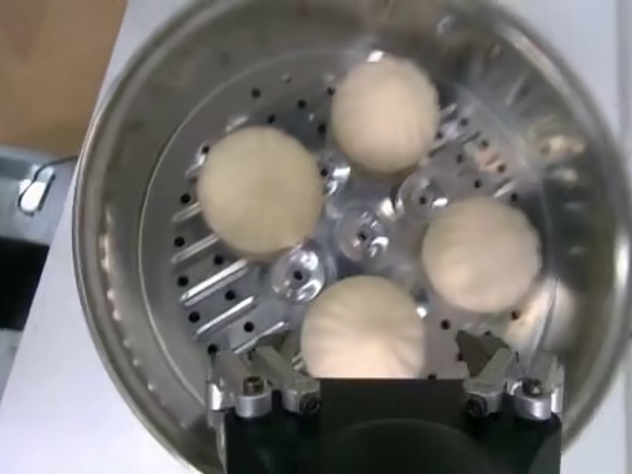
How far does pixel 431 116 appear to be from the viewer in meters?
0.27

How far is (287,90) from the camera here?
306 mm

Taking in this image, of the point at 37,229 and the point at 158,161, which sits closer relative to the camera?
the point at 158,161

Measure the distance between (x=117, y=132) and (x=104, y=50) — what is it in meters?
1.22

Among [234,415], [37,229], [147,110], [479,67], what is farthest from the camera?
[37,229]

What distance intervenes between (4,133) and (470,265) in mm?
1308

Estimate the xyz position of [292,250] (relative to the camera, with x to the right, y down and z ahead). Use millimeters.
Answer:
(-14, 9, 272)

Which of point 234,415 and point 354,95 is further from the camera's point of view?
point 354,95

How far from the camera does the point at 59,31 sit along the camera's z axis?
1.24m

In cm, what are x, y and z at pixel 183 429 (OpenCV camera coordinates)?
(-6.7, 9.9, 22.2)

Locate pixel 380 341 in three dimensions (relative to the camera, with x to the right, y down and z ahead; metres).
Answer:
(0.036, 0.059, 0.234)

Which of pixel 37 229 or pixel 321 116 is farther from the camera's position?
pixel 37 229

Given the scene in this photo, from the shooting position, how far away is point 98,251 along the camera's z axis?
0.695 feet

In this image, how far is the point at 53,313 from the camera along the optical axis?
1.306 feet

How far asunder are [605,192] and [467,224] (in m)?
0.08

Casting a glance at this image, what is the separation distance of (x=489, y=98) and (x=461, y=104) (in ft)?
0.07

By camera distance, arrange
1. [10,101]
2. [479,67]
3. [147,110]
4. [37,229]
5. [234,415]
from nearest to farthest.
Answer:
1. [234,415]
2. [147,110]
3. [479,67]
4. [37,229]
5. [10,101]

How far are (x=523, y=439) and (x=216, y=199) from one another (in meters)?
0.20

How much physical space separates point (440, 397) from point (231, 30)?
0.747 feet

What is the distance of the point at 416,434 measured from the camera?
4.76 inches

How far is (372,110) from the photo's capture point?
26.5cm

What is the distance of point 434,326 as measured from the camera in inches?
11.05

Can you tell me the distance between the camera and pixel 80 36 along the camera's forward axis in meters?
1.24
